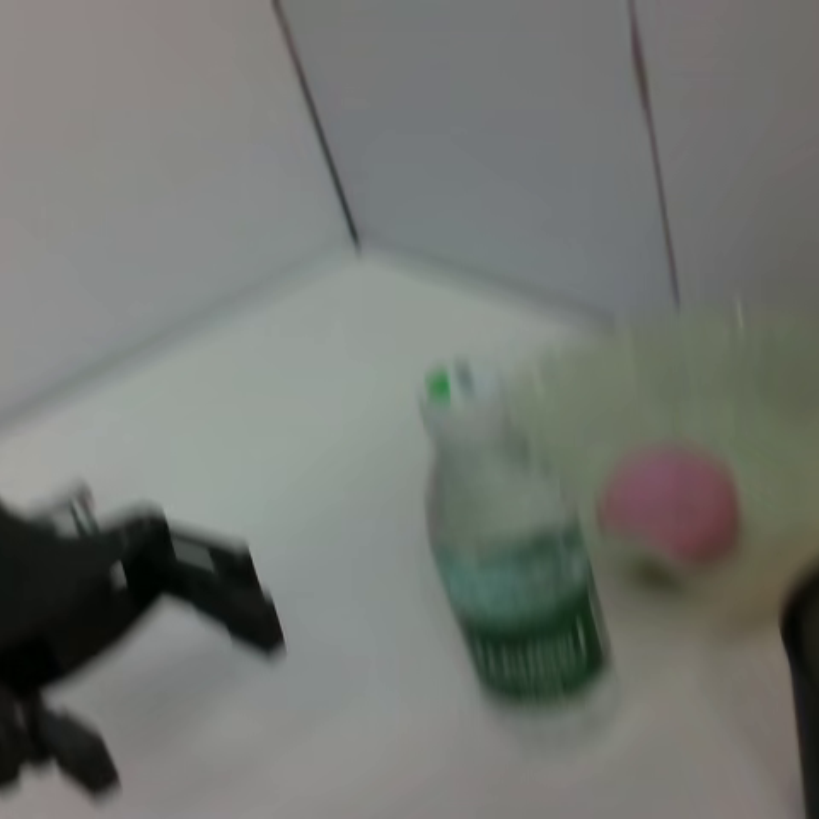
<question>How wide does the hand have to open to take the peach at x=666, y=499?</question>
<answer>6.3 centimeters</answer>
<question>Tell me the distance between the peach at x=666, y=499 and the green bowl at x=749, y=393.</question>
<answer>12.9 centimeters</answer>
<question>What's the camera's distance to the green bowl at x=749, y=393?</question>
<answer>57.2 centimeters</answer>
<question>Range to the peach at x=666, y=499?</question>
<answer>47.8 centimeters</answer>
